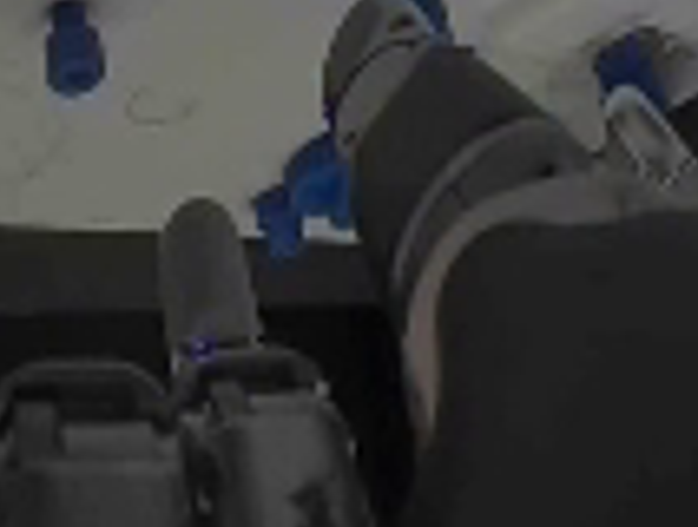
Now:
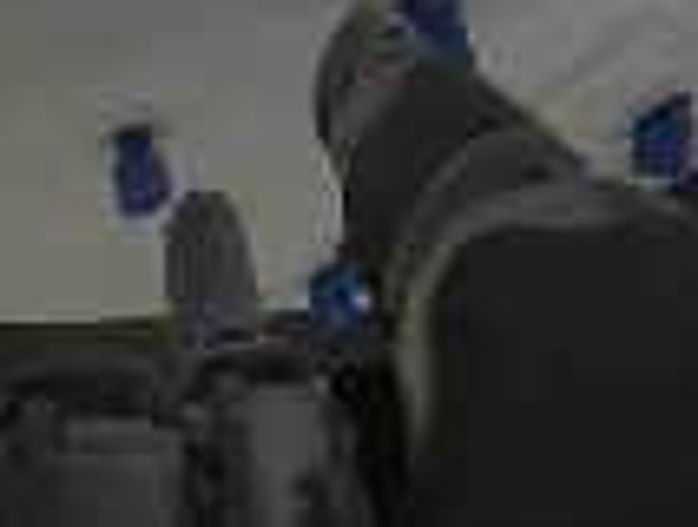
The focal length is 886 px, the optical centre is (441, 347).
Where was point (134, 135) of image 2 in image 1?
[69, 7]
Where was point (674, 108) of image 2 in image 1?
[638, 42]
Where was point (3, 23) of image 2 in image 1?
out of view
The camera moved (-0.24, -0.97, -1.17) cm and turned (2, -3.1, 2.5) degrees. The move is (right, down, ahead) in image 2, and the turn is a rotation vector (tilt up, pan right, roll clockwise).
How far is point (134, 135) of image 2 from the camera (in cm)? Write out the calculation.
Match in image 1: (69, 7)
Lens distortion: too large to triangulate
Depth ≈ 19.3 cm
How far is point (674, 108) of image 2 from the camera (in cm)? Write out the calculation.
Match in image 1: (638, 42)
Lens distortion: too large to triangulate
Depth ≈ 30.8 cm
